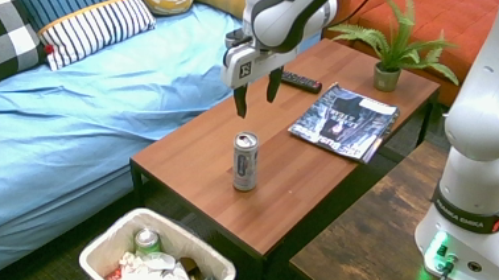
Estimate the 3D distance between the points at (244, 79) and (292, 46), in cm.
19.1
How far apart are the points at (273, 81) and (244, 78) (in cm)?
12.0
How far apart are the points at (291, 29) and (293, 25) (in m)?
0.008
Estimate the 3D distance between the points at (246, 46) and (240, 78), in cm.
6.3
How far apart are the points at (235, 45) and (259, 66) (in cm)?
8.5
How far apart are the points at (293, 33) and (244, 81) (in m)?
0.218
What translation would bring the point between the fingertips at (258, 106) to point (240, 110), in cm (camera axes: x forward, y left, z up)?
-3.4, 3.8, -0.8
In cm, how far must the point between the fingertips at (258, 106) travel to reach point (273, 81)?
6.5
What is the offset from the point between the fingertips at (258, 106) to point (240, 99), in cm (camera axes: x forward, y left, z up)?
-5.8, 3.9, 1.5
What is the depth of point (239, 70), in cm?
102.1
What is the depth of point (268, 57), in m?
1.068
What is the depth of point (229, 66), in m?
1.015
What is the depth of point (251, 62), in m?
1.040
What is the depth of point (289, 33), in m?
0.857
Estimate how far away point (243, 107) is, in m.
1.106
